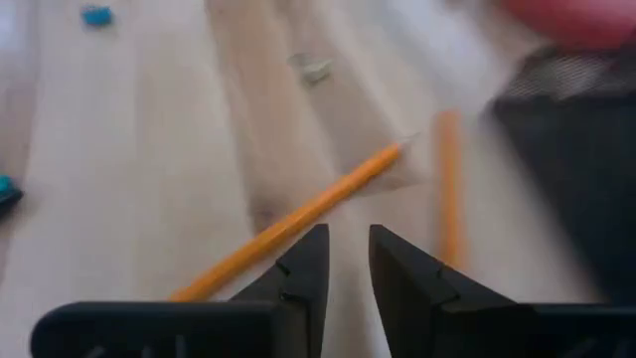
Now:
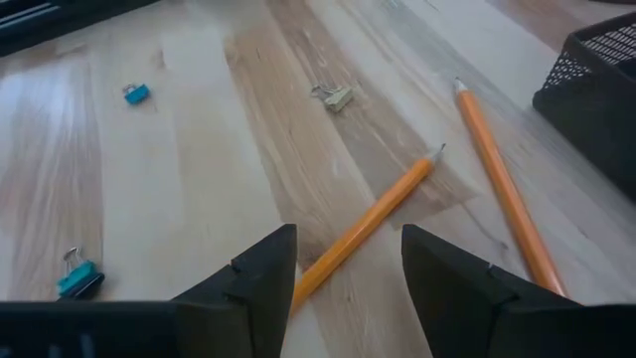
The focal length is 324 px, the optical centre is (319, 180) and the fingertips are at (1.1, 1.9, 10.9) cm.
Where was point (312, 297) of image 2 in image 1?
[263, 258]
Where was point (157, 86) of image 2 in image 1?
[121, 12]
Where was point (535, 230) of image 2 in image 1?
[465, 220]
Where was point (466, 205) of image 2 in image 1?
[419, 187]
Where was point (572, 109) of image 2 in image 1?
[523, 117]
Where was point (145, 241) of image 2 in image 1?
[82, 166]
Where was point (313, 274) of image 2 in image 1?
[267, 237]
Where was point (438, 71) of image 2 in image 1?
[413, 64]
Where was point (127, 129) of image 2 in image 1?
[79, 49]
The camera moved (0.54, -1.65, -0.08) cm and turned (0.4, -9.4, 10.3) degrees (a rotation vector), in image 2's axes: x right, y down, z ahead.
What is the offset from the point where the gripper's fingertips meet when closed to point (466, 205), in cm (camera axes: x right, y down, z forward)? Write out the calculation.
Match in image 1: (419, 187)
Lens distortion: small
With the camera's turn undone = (419, 187) rotated by (-0.4, 9.4, -10.3) degrees = (480, 166)
Disparity in y = 166 - 205 = -39 px
Pixels from centre = 166 - 180 = -14 px
Depth = (focal length * move down - pixels from centre * move ahead) / disparity = (324 * (-1.65) - (-14) * (-0.08)) / (-39) = (-534.6 - 1.12) / (-39) = -535.72 / (-39) = 13.7 cm
Right of the camera = (x - centre x) * depth / focal length = (466 - 319) * 13.7 / 324 = 6.2 cm
Down from the camera = (y - centre y) * depth / focal length = (205 - 180) * 13.7 / 324 = 1.1 cm
Offset = (right, down, depth) - fingertips = (6.2, 1.1, 13.7) - (1.1, 1.9, 10.9) = (5.1, -0.8, 2.8) cm
Between the fingers? no
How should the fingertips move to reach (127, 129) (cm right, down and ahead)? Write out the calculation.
Match in image 1: (79, 49)
Lens distortion: small
With the camera's turn undone = (79, 49) rotated by (-0.4, 9.4, -10.3) degrees = (137, 101)
Disparity in y = 101 - 129 = -28 px
Pixels from centre = 101 - 180 = -79 px
Depth = (focal length * move down - pixels from centre * move ahead) / disparity = (324 * (-1.65) - (-79) * (-0.08)) / (-28) = (-534.6 - 6.32) / (-28) = -540.92 / (-28) = 19.3 cm
Right of the camera ≈ -11.6 cm
Down from the camera ≈ -3.1 cm
Offset = (right, down, depth) - fingertips = (-11.6, -3.1, 19.3) - (1.1, 1.9, 10.9) = (-12.7, -5.0, 8.4) cm
Between the fingers? no
